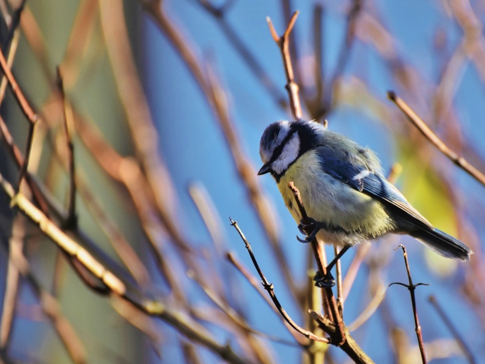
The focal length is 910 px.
**Question:** How far is the bird from me, looking through this camera, in millimeters? Leave out the unit.
**Answer:** 429

**Question:** Can you estimate how long the bird is, in millimeters? Leave out the unit.
**Answer:** 114

